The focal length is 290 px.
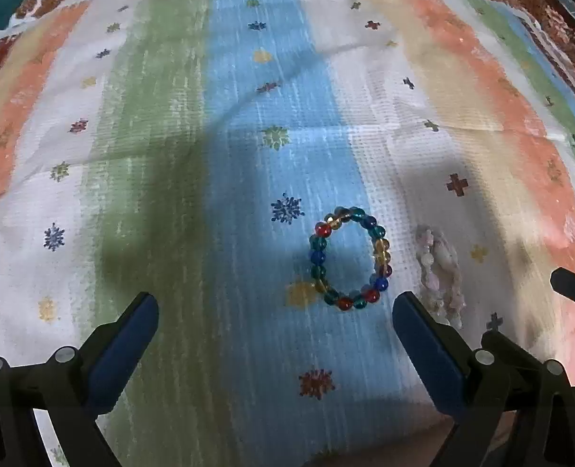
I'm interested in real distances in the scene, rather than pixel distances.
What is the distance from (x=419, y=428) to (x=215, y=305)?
167mm

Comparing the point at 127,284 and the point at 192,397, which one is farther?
the point at 127,284

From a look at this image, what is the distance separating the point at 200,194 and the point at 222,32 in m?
0.206

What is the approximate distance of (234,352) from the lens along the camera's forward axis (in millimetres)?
166

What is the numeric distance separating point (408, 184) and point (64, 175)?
0.285 metres

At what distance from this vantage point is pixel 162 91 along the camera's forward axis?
0.752 ft

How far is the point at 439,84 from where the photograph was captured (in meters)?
0.254

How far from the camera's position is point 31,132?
207 mm

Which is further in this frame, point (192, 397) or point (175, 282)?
point (175, 282)

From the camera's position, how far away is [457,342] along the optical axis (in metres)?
0.079

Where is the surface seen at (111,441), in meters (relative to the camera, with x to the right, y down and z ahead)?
(-0.113, 0.141, 0.130)

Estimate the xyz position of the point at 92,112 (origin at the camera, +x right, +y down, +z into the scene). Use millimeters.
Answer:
(-188, -114, 218)

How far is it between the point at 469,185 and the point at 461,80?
0.509 ft

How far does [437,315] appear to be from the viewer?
0.178 meters

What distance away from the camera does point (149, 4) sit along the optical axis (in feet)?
0.933

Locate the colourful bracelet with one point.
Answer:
(347, 257)

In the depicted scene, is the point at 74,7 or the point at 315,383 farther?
the point at 74,7

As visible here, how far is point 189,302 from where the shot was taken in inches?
6.85
